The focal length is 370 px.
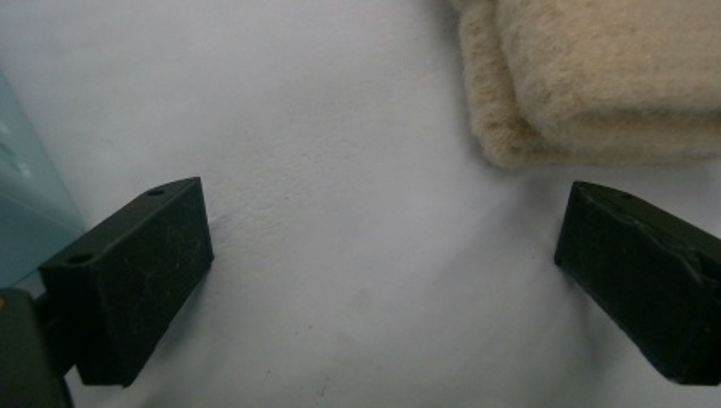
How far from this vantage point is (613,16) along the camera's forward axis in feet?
0.254

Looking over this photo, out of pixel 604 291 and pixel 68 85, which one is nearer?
pixel 604 291

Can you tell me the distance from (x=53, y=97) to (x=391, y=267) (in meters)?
0.118

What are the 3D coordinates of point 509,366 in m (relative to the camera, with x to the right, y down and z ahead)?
(0.035, 0.039, 0.088)

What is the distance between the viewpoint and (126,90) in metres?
0.118

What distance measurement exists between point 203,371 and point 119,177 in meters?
0.060

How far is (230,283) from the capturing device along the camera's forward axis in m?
0.094

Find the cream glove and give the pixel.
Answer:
(597, 77)

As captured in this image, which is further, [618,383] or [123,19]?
[123,19]

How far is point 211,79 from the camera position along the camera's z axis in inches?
4.74

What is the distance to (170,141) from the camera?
111mm

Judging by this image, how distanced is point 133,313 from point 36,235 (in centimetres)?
4.4

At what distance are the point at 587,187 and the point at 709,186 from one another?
0.061 m

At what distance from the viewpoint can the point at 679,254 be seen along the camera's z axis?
0.060m

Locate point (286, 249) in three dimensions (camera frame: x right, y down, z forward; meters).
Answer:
(-0.020, 0.012, 0.098)

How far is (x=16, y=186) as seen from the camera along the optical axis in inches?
2.99

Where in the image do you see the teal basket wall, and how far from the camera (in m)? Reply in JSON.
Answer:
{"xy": [22, 204], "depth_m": 0.077}

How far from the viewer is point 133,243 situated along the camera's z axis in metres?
0.062

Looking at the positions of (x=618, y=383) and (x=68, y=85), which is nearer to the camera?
(x=618, y=383)
